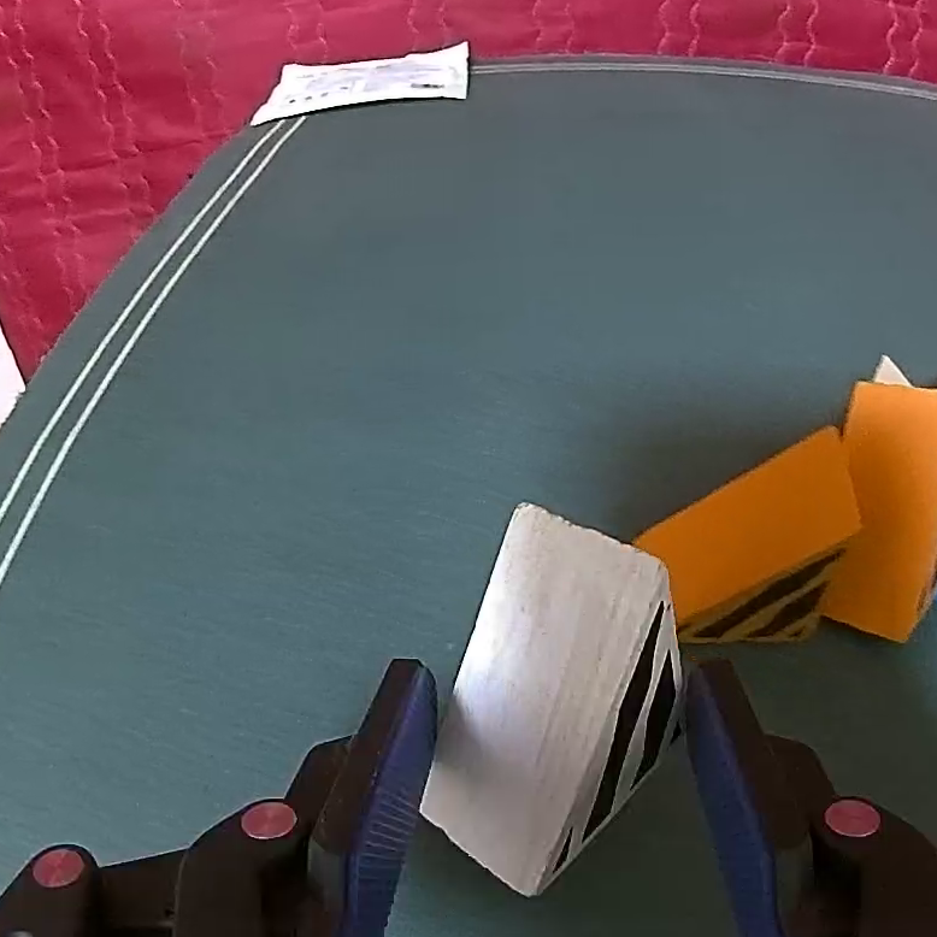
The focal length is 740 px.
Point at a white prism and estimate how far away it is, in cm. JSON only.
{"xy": [558, 699], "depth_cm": 11.0}
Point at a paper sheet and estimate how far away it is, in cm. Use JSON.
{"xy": [371, 81], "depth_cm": 44.7}
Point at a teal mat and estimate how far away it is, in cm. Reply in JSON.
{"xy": [323, 386], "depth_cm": 23.2}
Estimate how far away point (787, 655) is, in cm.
16.3
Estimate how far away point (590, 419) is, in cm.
21.9
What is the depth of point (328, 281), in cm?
27.8
